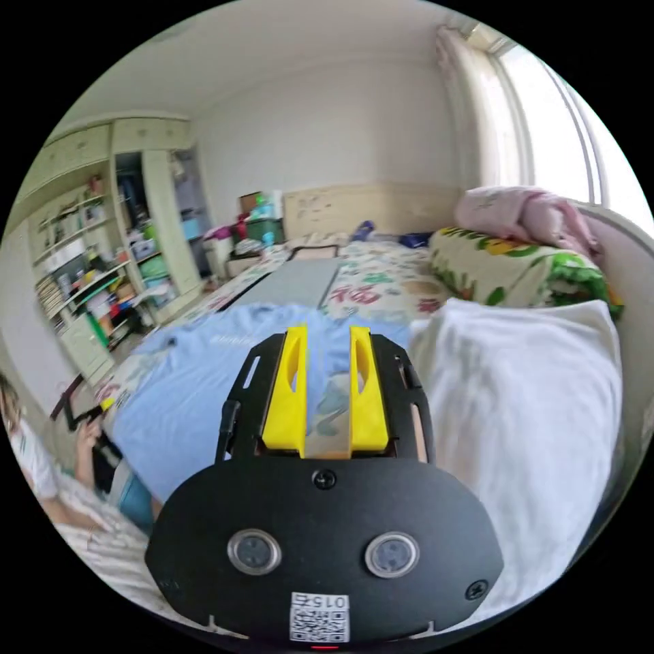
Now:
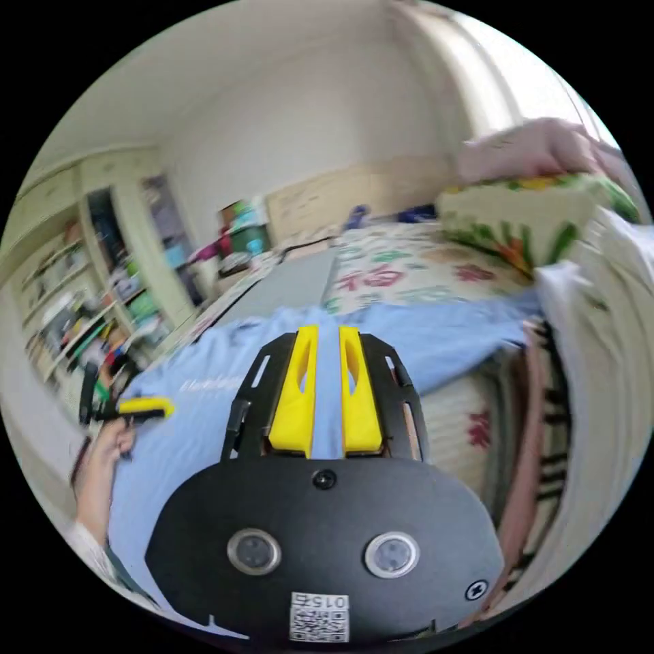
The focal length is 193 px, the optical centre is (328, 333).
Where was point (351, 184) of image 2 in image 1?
[365, 201]
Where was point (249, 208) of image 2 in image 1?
[269, 201]
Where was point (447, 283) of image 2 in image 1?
[407, 310]
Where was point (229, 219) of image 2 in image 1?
[249, 207]
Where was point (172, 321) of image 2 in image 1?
[179, 288]
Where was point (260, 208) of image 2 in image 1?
[278, 204]
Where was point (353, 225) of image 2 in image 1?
[360, 237]
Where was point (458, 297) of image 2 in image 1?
[410, 320]
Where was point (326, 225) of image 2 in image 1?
[336, 232]
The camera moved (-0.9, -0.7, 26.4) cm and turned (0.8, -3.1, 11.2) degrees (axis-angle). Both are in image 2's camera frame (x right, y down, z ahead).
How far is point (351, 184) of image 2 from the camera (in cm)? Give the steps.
Same point in image 1: (365, 201)
Lens distortion: too large to triangulate
Depth by eye ≈ 187.2 cm
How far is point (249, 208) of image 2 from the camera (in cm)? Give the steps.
Same point in image 1: (269, 201)
Lens distortion: too large to triangulate
Depth by eye ≈ 208.6 cm
